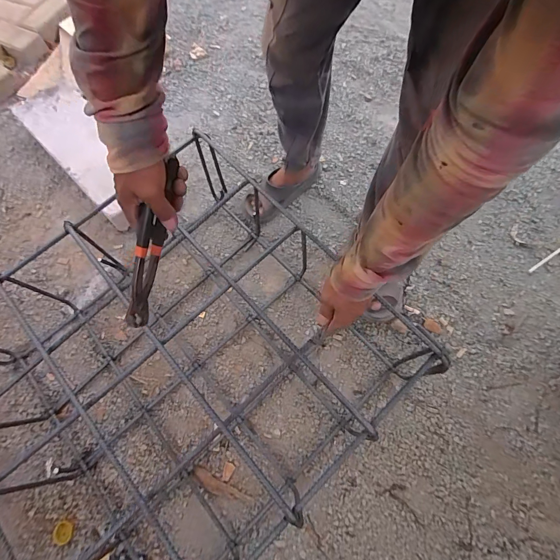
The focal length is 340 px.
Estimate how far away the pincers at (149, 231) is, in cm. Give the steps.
Edges: (168, 157), (139, 327)
Physical size ≈ 21.9 cm
Size in pixels = √((168 − 139)² + (327 − 157)²) = 172 px
Depth = focal length × physical size ÷ size in pixels = 340 × 21.9 ÷ 172 = 43.3 cm
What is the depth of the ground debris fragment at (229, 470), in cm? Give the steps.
Edges: (231, 462), (224, 482)
Physical size ≈ 4.6 cm
Size in pixels = √((231 − 224)² + (482 − 462)²) = 21 px
Depth = focal length × physical size ÷ size in pixels = 340 × 4.6 ÷ 21 = 74.5 cm
